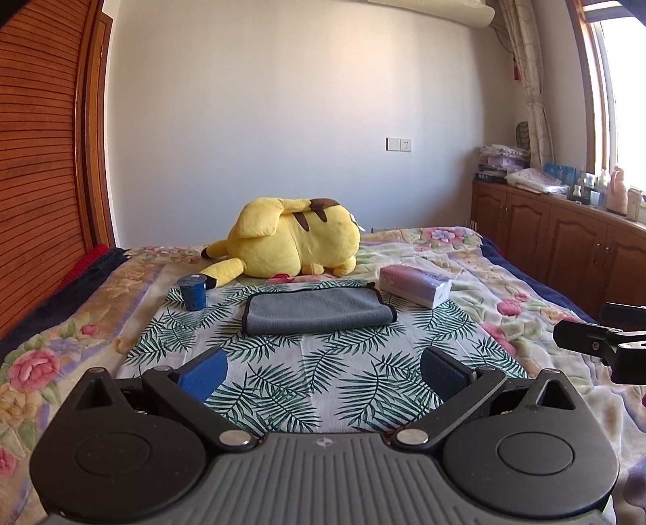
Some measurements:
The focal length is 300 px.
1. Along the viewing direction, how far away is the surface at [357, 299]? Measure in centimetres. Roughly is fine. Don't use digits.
Sixty-five centimetres.
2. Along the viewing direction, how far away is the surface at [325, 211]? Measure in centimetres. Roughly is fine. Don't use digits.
Eighty-seven centimetres.
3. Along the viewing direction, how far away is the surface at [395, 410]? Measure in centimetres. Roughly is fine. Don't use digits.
Thirty-six centimetres.
